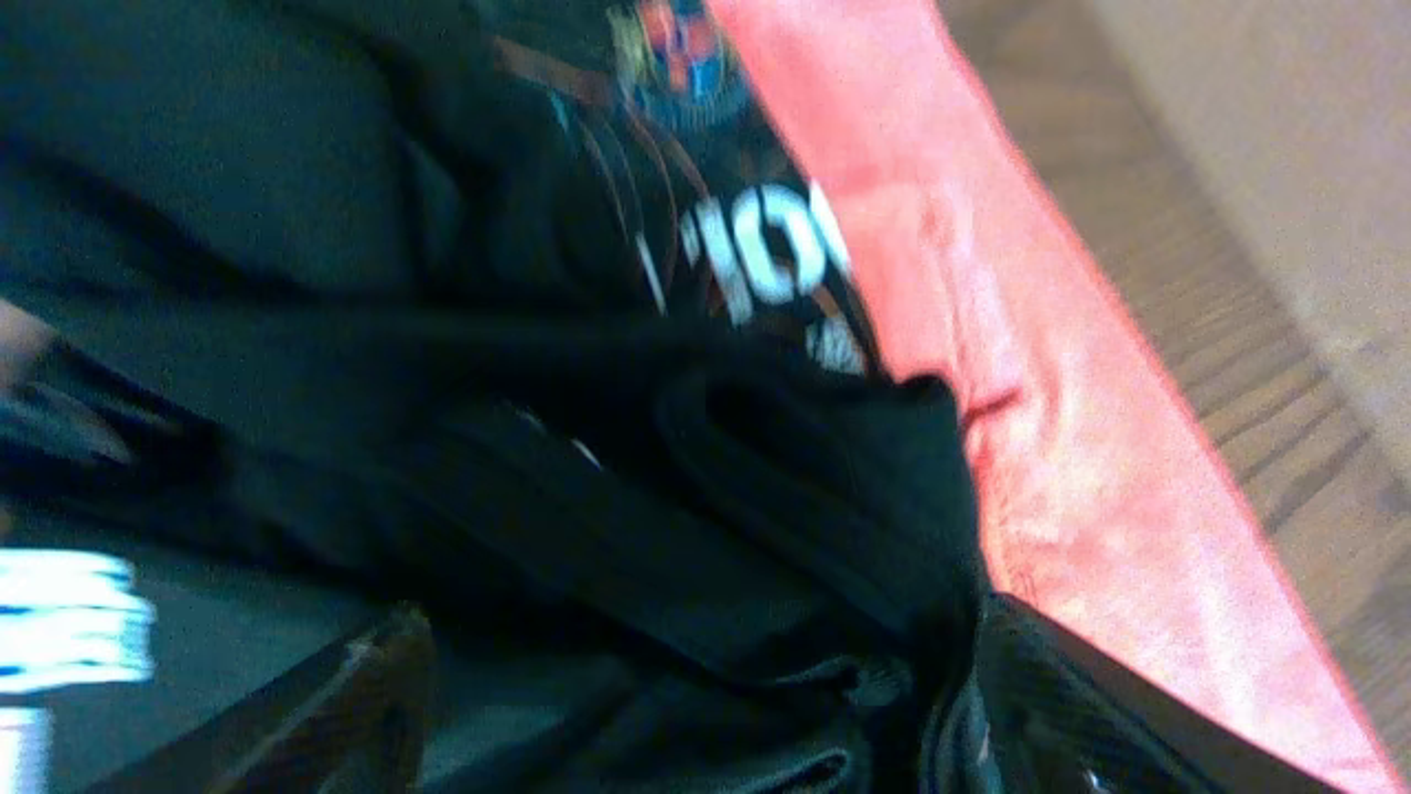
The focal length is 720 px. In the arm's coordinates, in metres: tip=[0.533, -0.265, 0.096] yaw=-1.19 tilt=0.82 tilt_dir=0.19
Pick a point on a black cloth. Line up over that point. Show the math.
Black cloth: pixel (457, 395)
Spot straight below the gripper: (638, 662)
Offset right in the picture ≈ -0.044 m
Offset up in the picture ≈ 0.055 m
Picture right, in the arm's axes = (cos(yaw), sin(yaw)) = (cos(-1.19), sin(-1.19)) = (0.372, -0.928)
Picture up, in the arm's axes = (-sin(yaw), cos(yaw)) = (0.928, 0.372)
Move = offset right × picture right + offset up × picture up = -0.044 × (0.372, -0.928) + 0.055 × (0.928, 0.372) = (0.035, 0.061) m
Goal = tip + move = (0.533, -0.265) + (0.035, 0.061) = (0.568, -0.204) m
Length of the move = √(0.035² + 0.061²) = 0.070 m
Lined up already (within 0.02 m)? 0.070 ≥ 0.02, so no
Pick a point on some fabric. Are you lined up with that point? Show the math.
Fabric: pixel (1118, 528)
Spot straight below the gripper: (638, 662)
Offset right in the picture ≈ 0.155 m
Offset up in the picture ≈ 0.042 m
Picture right, in the arm's axes = (cos(yaw), sin(yaw)) = (cos(-1.19), sin(-1.19)) = (0.372, -0.928)
Picture up, in the arm's axes = (-sin(yaw), cos(yaw)) = (0.928, 0.372)
Move = offset right × picture right + offset up × picture up = 0.155 × (0.372, -0.928) + 0.042 × (0.928, 0.372) = (0.097, -0.128) m
Goal = tip + move = (0.533, -0.265) + (0.097, -0.128) = (0.630, -0.393) m
Length of the move = √(0.097² + (-0.128)²) = 0.161 m
Lined up (within 0.02 m)? 0.161 ≥ 0.02, so no
